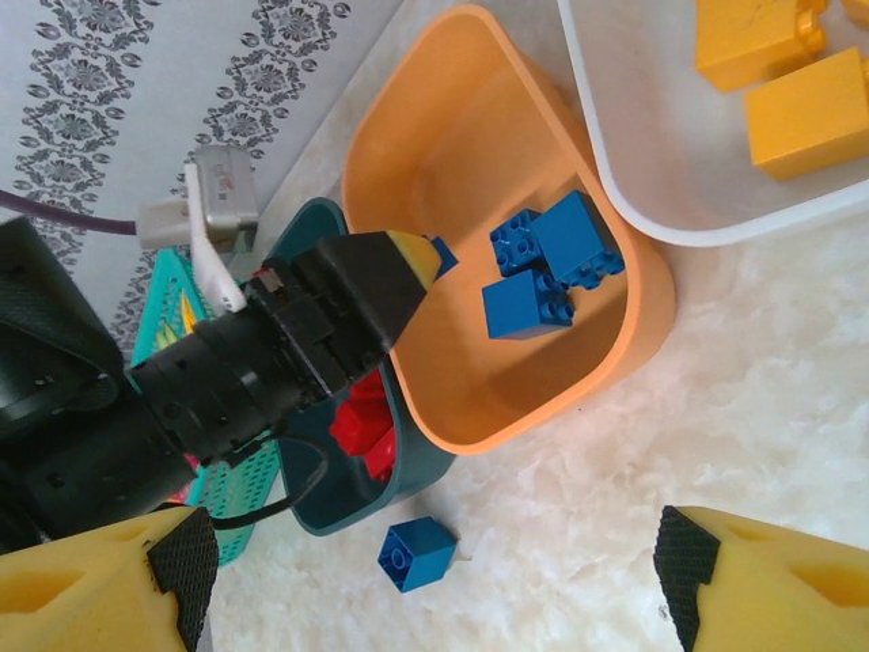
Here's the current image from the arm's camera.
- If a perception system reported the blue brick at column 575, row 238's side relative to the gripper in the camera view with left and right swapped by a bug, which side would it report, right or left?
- Left
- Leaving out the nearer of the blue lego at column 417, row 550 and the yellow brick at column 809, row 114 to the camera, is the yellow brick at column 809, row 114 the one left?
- No
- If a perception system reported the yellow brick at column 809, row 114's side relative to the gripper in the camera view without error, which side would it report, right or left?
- Right
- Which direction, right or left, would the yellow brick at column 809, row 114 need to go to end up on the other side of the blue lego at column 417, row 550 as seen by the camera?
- Left
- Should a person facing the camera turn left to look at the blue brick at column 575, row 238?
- Yes
